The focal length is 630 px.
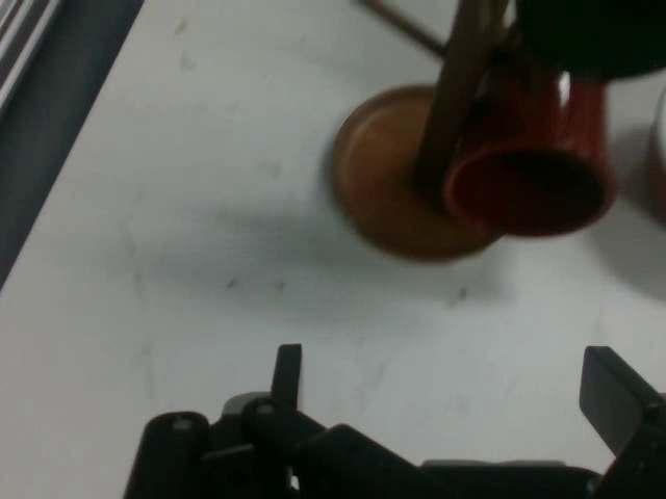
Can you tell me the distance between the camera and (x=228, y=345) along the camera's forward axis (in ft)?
1.45

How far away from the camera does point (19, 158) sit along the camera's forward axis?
500 mm

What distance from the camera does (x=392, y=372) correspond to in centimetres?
43.4

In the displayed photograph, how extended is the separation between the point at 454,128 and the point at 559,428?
0.21 meters

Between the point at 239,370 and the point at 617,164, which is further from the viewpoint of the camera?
the point at 617,164

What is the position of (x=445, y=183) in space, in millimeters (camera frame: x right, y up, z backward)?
(70, 41, -395)

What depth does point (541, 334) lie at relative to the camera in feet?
1.46

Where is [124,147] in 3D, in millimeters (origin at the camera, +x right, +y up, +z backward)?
(-166, 81, -503)

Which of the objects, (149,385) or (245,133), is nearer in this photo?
(149,385)

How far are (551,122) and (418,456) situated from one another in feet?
0.74

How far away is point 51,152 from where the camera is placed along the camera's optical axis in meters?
0.50

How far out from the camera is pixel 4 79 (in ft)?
1.68

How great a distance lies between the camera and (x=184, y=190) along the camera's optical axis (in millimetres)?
488

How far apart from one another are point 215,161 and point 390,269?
0.536 ft

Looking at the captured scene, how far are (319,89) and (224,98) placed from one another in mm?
79

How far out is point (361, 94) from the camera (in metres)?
0.52

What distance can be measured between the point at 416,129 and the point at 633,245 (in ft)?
0.60

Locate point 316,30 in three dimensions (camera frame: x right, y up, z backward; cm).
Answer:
(-1.5, 19.0, -54.9)

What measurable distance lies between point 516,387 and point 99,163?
0.35 meters

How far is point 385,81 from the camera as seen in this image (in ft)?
1.73
